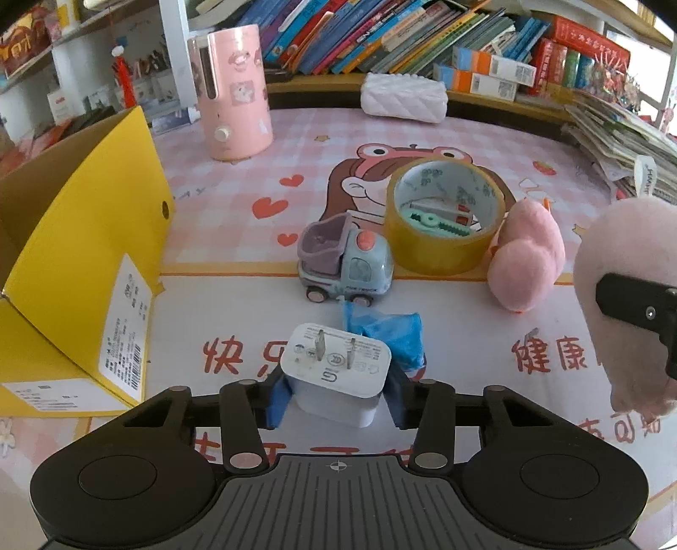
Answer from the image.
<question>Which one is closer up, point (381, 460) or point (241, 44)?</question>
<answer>point (381, 460)</answer>
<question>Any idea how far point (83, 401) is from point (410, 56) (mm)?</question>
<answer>620</answer>
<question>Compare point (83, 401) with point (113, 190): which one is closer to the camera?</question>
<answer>point (83, 401)</answer>
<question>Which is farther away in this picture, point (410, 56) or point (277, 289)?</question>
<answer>point (410, 56)</answer>
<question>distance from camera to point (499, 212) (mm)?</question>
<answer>191</answer>
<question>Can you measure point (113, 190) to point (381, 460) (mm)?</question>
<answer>205</answer>
